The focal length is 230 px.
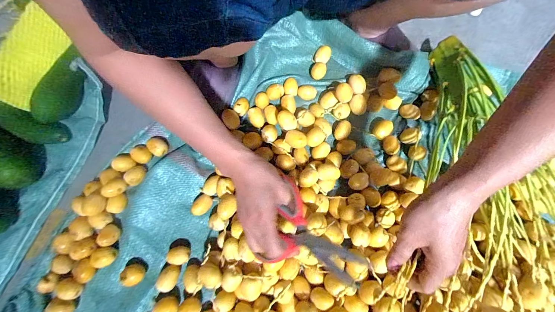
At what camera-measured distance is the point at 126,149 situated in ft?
1.477

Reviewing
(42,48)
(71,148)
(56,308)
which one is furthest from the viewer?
(42,48)

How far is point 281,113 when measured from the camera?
434 mm

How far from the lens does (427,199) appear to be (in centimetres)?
23.7

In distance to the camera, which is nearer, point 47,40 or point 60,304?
point 60,304

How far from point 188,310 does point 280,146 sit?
12.07 inches

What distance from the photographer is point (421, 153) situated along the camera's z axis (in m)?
0.435

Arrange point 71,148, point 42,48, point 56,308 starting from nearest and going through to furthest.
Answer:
point 56,308 < point 71,148 < point 42,48

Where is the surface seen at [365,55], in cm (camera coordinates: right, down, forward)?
(18.4, -21.0, 48.7)

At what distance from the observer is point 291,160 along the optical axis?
44.7 centimetres

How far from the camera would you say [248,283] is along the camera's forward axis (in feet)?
1.161

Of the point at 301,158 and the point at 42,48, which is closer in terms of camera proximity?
the point at 301,158

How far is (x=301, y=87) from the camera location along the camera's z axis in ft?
1.648

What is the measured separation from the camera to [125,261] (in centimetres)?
39.9

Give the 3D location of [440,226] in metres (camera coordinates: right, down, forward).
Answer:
(0.160, 0.069, 0.229)

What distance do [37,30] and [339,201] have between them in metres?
0.760

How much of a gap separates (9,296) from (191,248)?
0.948ft

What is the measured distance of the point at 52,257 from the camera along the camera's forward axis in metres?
0.391

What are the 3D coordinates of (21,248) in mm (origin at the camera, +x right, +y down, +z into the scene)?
(-440, 160, 403)

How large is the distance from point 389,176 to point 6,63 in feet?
2.519

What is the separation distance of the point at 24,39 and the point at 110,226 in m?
0.452

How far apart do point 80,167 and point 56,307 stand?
234mm
